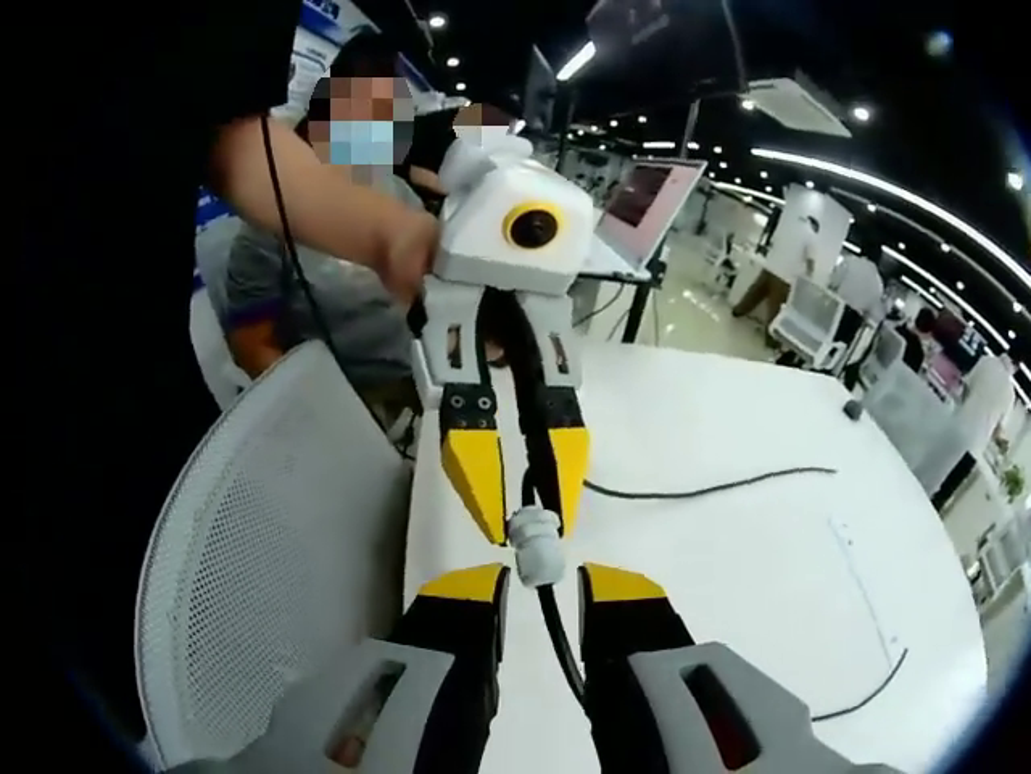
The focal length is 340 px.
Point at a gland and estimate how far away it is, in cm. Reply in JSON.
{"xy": [540, 550], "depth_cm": 12.4}
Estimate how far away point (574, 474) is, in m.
0.160
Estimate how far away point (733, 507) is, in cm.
36.5
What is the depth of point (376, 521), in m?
0.292
